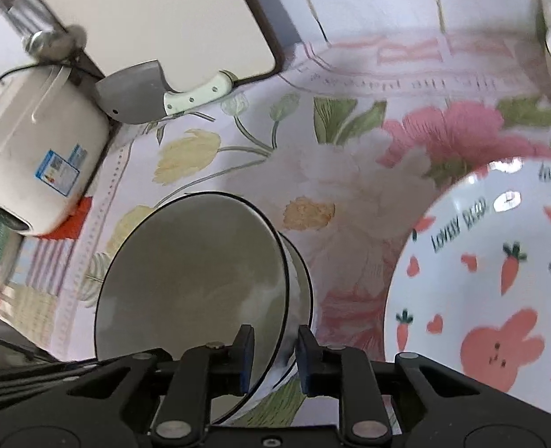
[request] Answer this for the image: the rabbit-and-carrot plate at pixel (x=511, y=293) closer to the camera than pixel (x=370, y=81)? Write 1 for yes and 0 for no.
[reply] 1
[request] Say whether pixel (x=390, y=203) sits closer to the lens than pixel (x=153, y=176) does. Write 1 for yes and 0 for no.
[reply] 1
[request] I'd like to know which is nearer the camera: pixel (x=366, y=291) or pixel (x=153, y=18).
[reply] pixel (x=366, y=291)
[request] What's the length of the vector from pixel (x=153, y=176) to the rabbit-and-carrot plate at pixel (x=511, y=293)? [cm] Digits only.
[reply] 35.7
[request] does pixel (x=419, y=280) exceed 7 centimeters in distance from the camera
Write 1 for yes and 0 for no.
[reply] 1
